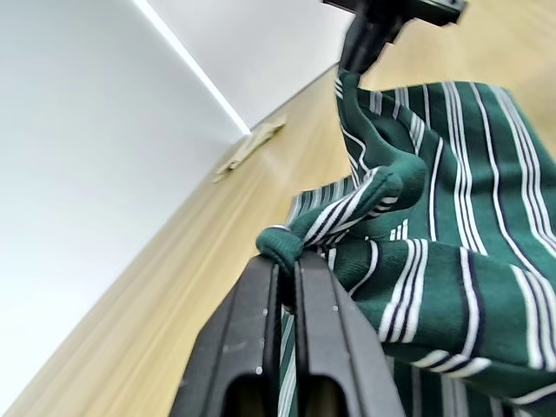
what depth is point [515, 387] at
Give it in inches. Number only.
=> 3.8
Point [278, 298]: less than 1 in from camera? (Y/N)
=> N
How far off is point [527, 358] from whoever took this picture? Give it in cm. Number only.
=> 9.6
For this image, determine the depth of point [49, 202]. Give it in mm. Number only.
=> 642
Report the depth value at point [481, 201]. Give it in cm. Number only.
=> 18.6
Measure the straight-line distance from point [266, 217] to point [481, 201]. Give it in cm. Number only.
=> 27.8
